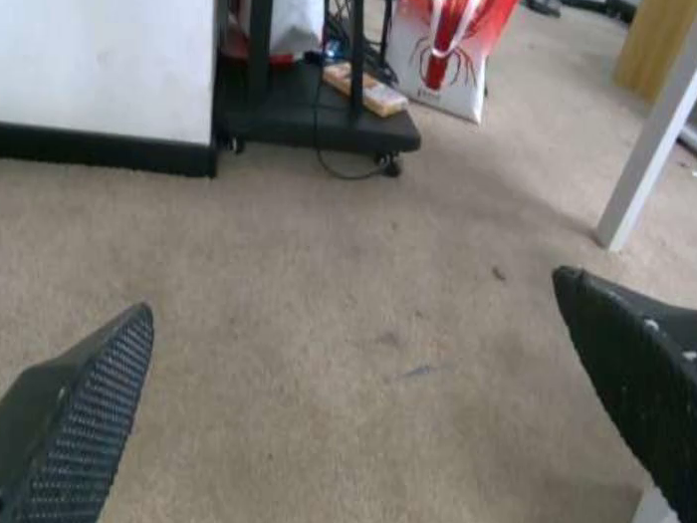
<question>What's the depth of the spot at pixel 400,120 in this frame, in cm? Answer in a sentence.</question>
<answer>The camera sees the spot at pixel 400,120 at a depth of 100.0 centimetres.</answer>
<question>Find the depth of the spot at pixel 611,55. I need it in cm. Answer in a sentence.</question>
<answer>In this image, the depth of the spot at pixel 611,55 is roughly 229.7 centimetres.</answer>
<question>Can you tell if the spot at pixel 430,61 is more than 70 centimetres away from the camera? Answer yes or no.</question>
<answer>Yes.</answer>
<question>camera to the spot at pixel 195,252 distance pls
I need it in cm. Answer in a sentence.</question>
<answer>The depth of the spot at pixel 195,252 is 70.0 centimetres.</answer>
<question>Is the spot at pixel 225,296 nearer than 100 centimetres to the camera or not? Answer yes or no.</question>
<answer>Yes.</answer>
